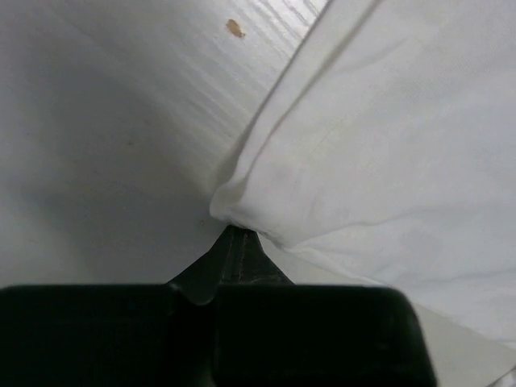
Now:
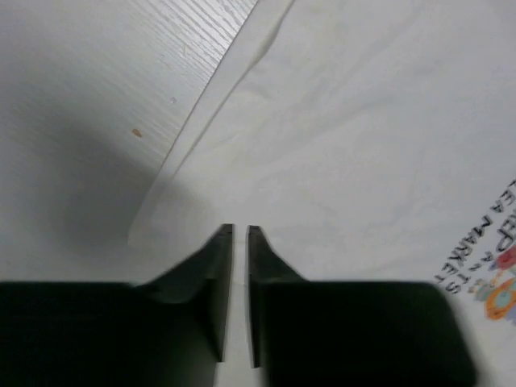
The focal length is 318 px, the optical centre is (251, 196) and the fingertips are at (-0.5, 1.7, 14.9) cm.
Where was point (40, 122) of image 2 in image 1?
out of view
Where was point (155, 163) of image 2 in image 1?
[256, 89]
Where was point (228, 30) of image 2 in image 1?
out of view
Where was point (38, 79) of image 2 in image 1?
out of view
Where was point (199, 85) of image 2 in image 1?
out of view
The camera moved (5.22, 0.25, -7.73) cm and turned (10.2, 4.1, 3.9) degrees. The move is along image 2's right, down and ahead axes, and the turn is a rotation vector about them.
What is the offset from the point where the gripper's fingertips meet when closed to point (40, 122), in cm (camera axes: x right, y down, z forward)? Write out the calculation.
Same point in image 1: out of view, so can't triangulate
Depth ≈ 17.4 cm
Right of the camera ≈ -11.7 cm
Down from the camera ≈ -4.1 cm
From the fingertips = (right, down, depth) − fingertips = (-11.7, -4.1, 17.4) − (-0.5, 1.7, 14.9) = (-11.2, -5.8, 2.5) cm
Would closing now pinch that exact spot? no
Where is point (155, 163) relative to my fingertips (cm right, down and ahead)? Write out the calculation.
Same point in image 1: (256, 89)
Lens distortion: small
Corrected for the turn = (256, 89) rotated by (-10.2, -4.1, -3.9) degrees = (228, 150)
Shift in x = 228 − 155 = 73 px
Pixels from centre = 228 − 251 = -23 px
Depth = (focal length × move right − pixels from centre × move ahead) / shift = (318 × 5.22 − (-23) × (-7.73)) / 73 = (1659.96 − 177.79) / 73 = 1482.17 / 73 = 20.3 cm
Right of the camera = (x − centre x) × depth / focal length = (155 − 251) × 20.3 / 318 = -6.1 cm
Down from the camera = (y − centre y) × depth / focal length = (163 − 196) × 20.3 / 318 = -2.1 cm
From the fingertips = (right, down, depth) − fingertips = (-6.1, -2.1, 20.3) − (-0.5, 1.7, 14.9) = (-5.6, -3.8, 5.4) cm
Would closing now pinch that exact spot? no
